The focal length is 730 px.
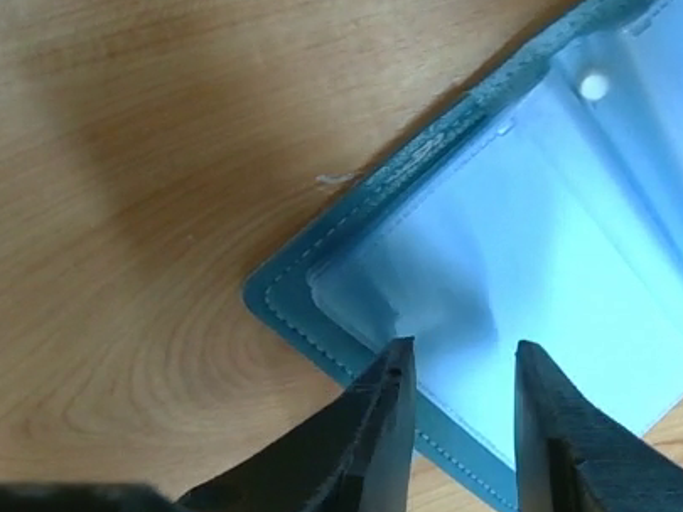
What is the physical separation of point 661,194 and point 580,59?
0.037 meters

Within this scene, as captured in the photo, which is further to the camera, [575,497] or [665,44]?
[665,44]

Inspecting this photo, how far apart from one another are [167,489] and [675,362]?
4.75 inches

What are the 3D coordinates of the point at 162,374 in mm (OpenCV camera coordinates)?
(-33, 23, 147)

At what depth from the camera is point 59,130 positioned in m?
0.123

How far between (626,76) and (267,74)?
0.066m

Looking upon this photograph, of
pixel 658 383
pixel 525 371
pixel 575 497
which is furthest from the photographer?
pixel 658 383

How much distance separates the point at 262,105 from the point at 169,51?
0.054ft

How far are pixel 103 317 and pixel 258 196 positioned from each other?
35 millimetres

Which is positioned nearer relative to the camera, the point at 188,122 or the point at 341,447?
the point at 341,447

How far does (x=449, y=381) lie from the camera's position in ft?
0.513

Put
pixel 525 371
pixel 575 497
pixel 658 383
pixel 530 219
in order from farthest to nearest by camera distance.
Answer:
pixel 658 383 > pixel 530 219 > pixel 525 371 > pixel 575 497

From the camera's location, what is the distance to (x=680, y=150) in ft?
0.458

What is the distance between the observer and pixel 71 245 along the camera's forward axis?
132mm

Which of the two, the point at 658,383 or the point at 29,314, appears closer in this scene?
the point at 29,314

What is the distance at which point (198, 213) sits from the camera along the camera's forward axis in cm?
13.4

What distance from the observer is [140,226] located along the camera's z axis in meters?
0.132

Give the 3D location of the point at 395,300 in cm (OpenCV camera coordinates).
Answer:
(1.1, 0.9, 14.5)

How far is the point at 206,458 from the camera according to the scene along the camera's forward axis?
15.9cm

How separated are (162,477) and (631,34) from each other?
0.421ft

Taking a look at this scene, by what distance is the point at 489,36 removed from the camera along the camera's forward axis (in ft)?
0.428

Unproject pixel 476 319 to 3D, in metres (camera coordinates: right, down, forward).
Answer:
(0.029, 0.013, 0.151)

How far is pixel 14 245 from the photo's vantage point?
129 mm
